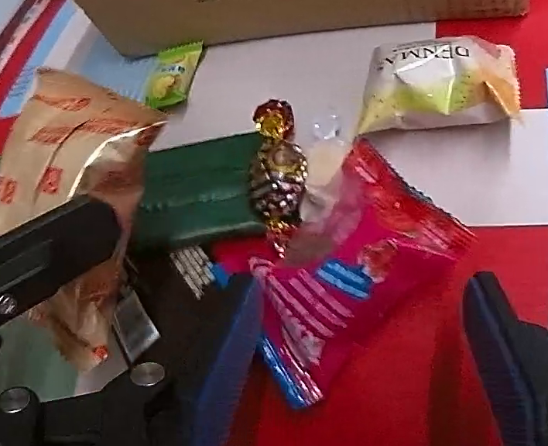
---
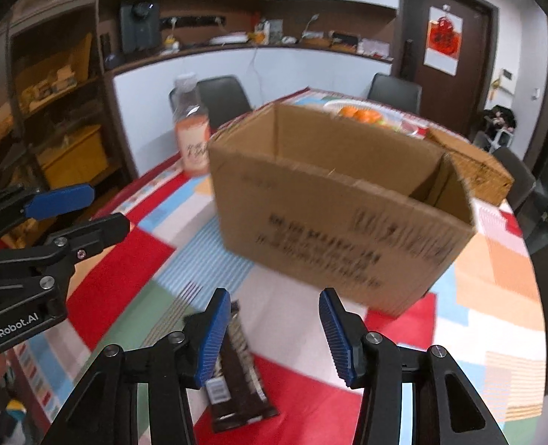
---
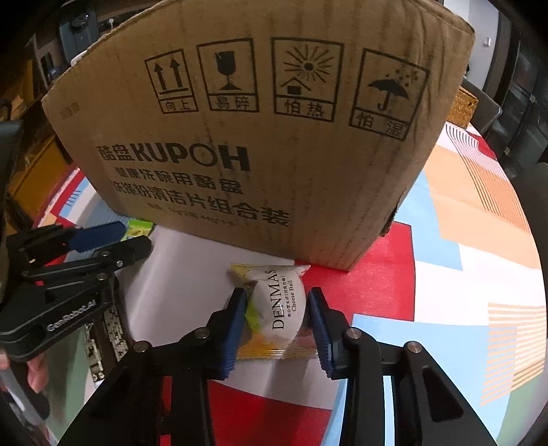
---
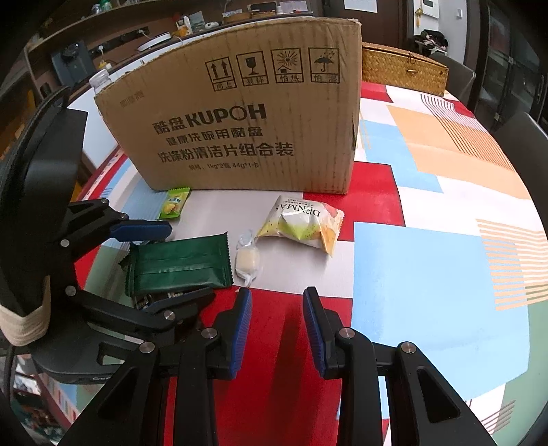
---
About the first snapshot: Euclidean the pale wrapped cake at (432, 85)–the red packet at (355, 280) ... 7 cm.
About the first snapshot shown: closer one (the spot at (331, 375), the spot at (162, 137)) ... The spot at (331, 375).
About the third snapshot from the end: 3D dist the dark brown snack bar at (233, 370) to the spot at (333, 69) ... 208 cm.
